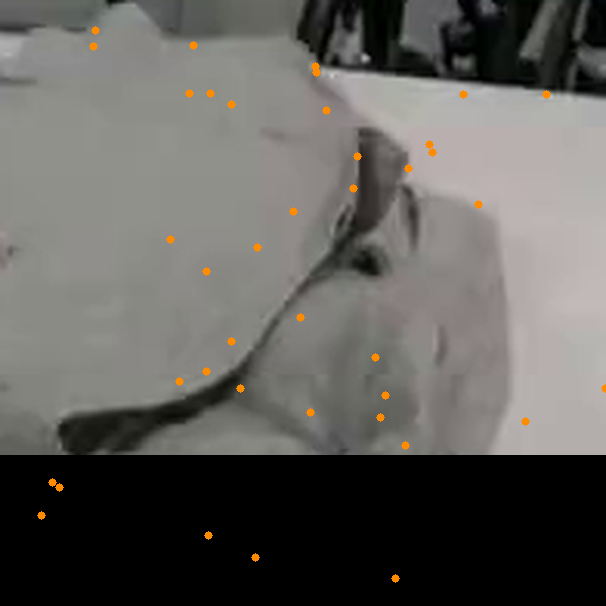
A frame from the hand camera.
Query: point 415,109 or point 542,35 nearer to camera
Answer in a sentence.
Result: Point 415,109 is nearer.
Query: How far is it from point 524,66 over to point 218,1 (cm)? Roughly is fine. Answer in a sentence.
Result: My estimate is 55 cm.
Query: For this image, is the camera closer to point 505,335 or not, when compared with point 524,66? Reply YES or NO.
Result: YES.
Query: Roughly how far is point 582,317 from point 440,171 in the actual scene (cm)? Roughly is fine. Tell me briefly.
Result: Approximately 13 cm.
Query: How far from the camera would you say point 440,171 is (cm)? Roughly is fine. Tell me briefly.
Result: Somewhere near 48 cm.
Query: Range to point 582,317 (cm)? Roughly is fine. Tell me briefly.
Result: About 36 cm from the camera.
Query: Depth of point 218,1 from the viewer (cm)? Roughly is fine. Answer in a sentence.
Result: I'd estimate 152 cm.
